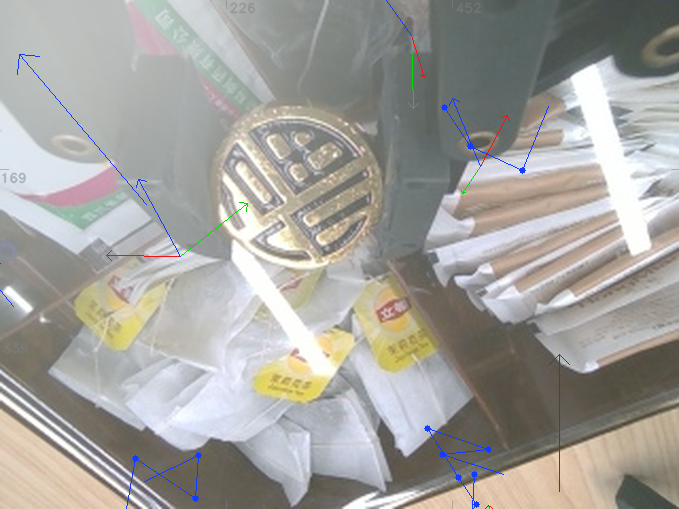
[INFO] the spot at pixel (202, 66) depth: 0.120 m
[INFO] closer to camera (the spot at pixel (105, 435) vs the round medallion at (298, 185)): the round medallion at (298, 185)
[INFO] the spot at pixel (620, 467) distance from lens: 0.244 m
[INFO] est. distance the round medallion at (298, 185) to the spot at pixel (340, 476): 0.138 m
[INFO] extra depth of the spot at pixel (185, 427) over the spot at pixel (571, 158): 0.042 m
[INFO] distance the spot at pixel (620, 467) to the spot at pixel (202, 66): 0.277 m
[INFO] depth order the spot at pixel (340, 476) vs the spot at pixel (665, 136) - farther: the spot at pixel (340, 476)
